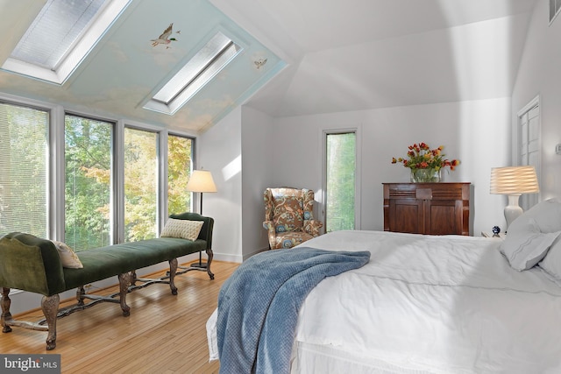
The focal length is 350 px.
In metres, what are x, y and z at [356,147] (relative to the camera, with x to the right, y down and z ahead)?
(1.19, -0.62, 5.43)

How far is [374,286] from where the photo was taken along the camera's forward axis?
5.07 ft

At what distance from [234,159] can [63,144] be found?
7.32 feet

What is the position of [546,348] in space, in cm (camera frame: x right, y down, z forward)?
(96, 58, 125)

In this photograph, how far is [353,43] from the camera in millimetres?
4238

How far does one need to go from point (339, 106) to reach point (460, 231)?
2481mm

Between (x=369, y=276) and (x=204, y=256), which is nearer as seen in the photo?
(x=369, y=276)

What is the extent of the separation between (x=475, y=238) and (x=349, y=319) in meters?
1.69

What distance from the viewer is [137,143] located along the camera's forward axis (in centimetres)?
441

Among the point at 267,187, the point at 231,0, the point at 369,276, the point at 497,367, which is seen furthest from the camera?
the point at 267,187

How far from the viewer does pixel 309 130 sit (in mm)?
5719

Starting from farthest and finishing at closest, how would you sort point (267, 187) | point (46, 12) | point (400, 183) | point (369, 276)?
point (267, 187), point (400, 183), point (46, 12), point (369, 276)

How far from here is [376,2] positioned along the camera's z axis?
11.0 ft

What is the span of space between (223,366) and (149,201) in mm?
3308

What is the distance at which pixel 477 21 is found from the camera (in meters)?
3.71

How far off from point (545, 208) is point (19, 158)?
4116 mm

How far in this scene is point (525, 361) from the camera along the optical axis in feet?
4.10

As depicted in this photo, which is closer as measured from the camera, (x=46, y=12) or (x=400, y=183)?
(x=46, y=12)

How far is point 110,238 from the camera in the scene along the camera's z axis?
160 inches

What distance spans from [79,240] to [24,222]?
0.59 m

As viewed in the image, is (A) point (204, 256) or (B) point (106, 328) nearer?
(B) point (106, 328)

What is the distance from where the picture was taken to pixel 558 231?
5.72 feet

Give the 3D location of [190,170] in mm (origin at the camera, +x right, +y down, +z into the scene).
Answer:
(-1376, -255, 5309)
